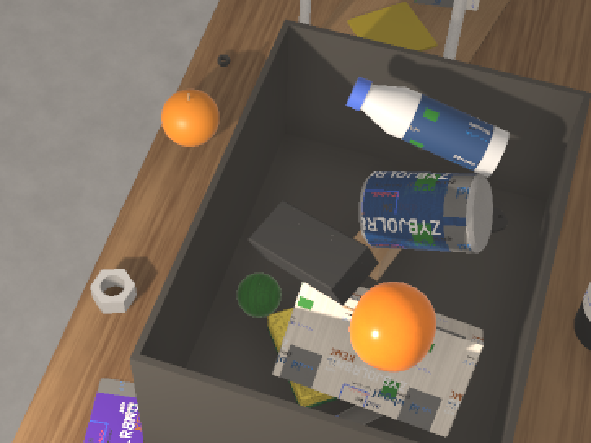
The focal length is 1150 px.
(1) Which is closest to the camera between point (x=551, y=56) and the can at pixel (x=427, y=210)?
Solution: the can at pixel (x=427, y=210)
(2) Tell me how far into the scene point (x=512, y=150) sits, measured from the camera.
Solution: approx. 1177 mm
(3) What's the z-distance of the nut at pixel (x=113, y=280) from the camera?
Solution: approx. 1141 mm
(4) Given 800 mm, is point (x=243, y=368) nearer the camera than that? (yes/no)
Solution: no
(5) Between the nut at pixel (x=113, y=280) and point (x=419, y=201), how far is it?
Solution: approx. 314 mm
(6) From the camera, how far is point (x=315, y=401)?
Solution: approx. 1068 mm
